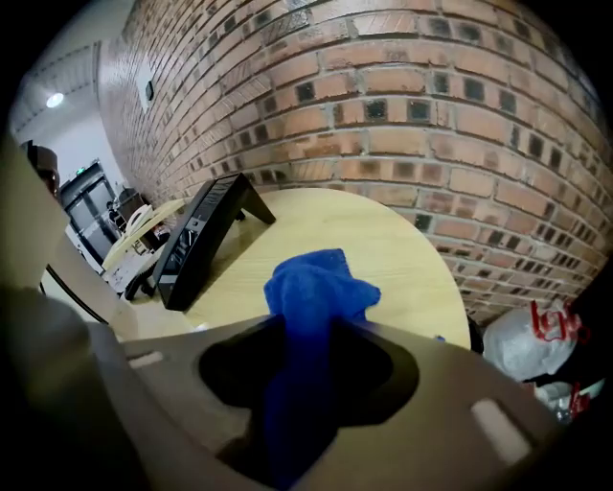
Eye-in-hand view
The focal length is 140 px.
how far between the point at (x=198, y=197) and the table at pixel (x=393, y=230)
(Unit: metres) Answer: 0.308
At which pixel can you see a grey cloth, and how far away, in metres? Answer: no grey cloth visible
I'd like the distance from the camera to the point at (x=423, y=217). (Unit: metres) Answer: 0.295
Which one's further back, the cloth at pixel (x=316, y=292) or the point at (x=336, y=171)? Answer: point at (x=336, y=171)
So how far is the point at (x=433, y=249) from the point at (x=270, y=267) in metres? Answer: 0.209
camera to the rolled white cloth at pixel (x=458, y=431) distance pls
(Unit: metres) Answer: not in frame
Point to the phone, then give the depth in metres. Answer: (x=195, y=241), 0.155 m
